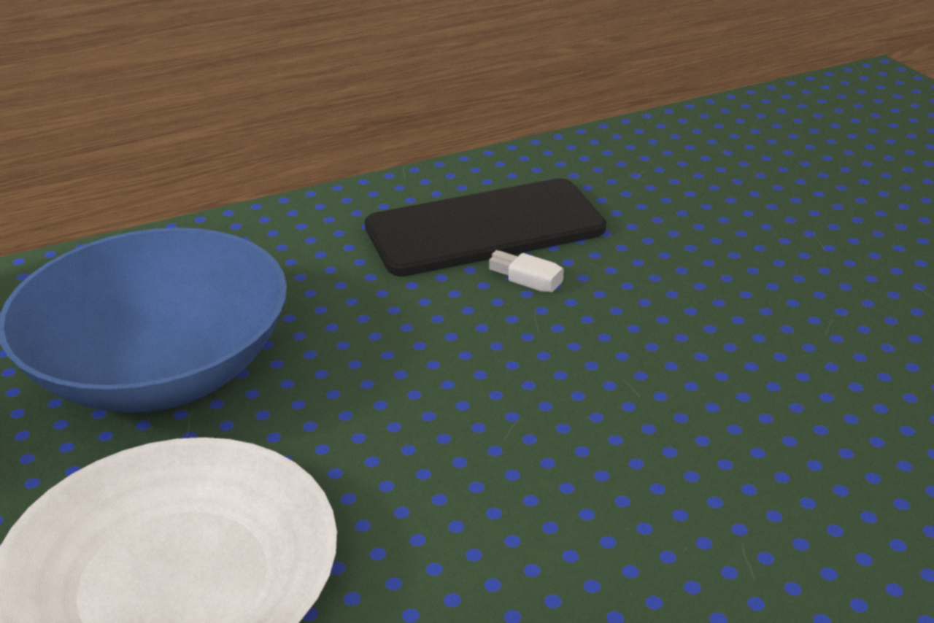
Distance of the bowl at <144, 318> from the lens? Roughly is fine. The bowl at <144, 318> sits about 635 millimeters away.
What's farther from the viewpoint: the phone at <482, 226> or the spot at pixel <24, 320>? My answer is the phone at <482, 226>.
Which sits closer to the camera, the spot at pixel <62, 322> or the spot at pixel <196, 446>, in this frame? Should be the spot at pixel <196, 446>.
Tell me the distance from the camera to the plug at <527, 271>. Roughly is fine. About 658 millimeters.
